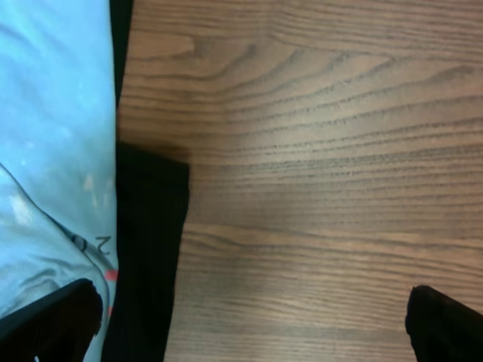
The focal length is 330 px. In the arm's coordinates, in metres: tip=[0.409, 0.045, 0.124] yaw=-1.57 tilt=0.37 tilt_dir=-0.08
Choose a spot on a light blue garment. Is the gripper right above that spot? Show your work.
Light blue garment: at (23, 115)
Going straight down, the gripper lands at: (246, 213)
Offset right in the picture ≈ -0.137 m
Offset up in the picture ≈ 0.063 m
Picture right, in the arm's axes = (cos(yaw), sin(yaw)) = (cos(-1.57), sin(-1.57)) = (0.001, -1.000)
Picture up, in the arm's axes = (-sin(yaw), cos(yaw)) = (1.000, 0.001)
Move = offset right * picture right + offset up * picture up = -0.137 * (0.001, -1.000) + 0.063 * (1.000, 0.001) = (0.063, 0.137) m
Target = tip + move = (0.409, 0.045) + (0.063, 0.137) = (0.472, 0.182) m
Distance to move = sqrt(0.063^2 + 0.137^2) = 0.151 m
Lined up (within 0.02 m)? 0.151 >= 0.02, so no
